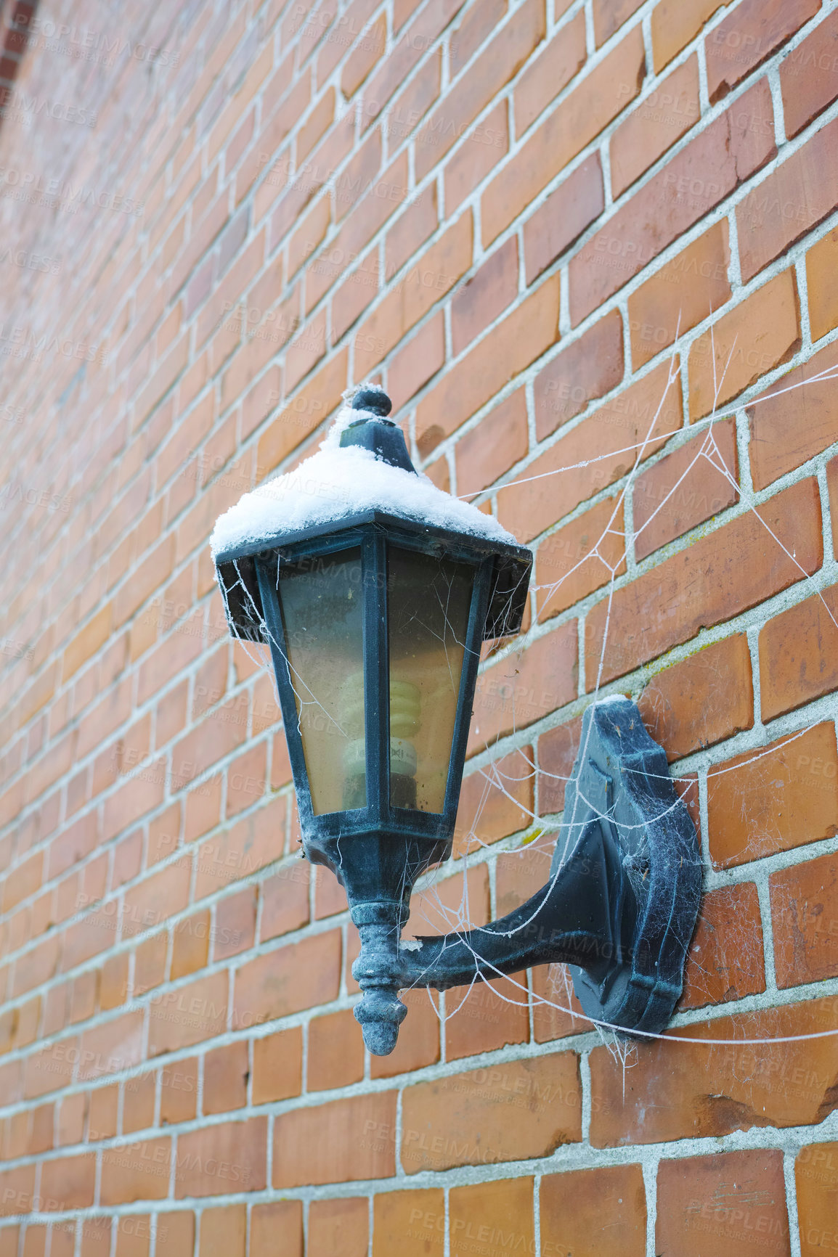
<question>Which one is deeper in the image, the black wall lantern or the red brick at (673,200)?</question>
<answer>The red brick</answer>
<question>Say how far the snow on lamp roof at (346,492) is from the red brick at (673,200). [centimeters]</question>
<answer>33.4 centimetres</answer>
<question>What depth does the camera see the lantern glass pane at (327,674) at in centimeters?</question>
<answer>105.4 centimetres</answer>
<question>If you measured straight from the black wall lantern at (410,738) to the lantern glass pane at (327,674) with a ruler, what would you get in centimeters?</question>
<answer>5.8 centimetres</answer>
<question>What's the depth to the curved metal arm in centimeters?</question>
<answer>110.1 centimetres</answer>
